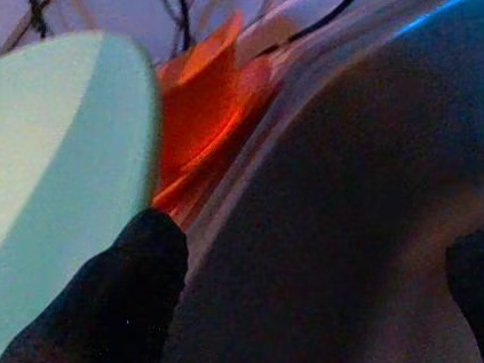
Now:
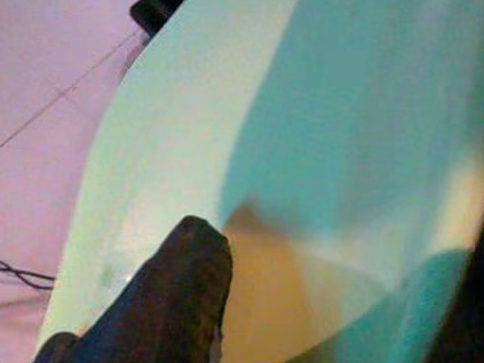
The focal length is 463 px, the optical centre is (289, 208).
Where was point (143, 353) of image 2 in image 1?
on the gripper
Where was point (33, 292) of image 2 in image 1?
out of view
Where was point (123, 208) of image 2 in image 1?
out of view
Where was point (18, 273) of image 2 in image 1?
out of view
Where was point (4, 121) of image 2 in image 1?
out of view
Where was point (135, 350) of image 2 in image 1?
on the gripper
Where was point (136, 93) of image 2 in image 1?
out of view
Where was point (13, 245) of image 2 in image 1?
out of view
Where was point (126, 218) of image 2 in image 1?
out of view
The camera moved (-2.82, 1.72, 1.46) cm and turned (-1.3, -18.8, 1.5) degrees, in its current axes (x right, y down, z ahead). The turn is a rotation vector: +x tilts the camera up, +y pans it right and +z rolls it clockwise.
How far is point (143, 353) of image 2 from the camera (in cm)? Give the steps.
Match in image 1: it moves with the camera, so can't triangulate
Estimated depth ≈ 6.2 cm
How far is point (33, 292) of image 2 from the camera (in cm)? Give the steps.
Match in image 1: out of view, so can't triangulate
Estimated depth ≈ 80.5 cm
